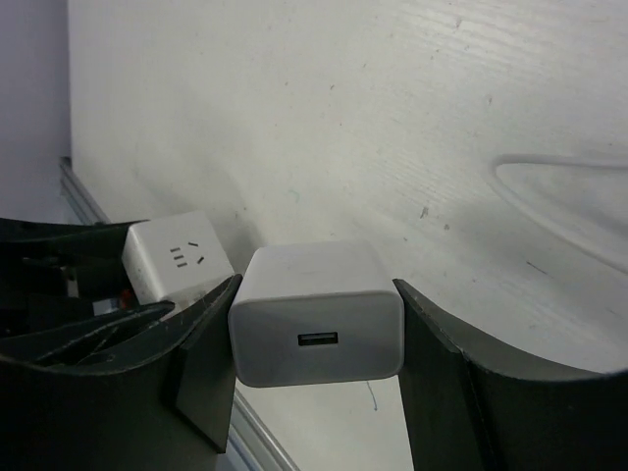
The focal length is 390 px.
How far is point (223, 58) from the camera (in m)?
0.320
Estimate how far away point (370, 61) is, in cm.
22.4
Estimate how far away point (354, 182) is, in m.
0.247
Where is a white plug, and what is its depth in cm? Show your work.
Pixel: (175, 260)
Opposite edges: (130, 280), (217, 238)
Apparent span = sqrt((217 - 130)^2 + (280 - 238)^2) = 97 px
Physical span: about 7.3 cm
Distance = focal length * physical span / apparent span = 390 * 7.3 / 97 = 29.4 cm
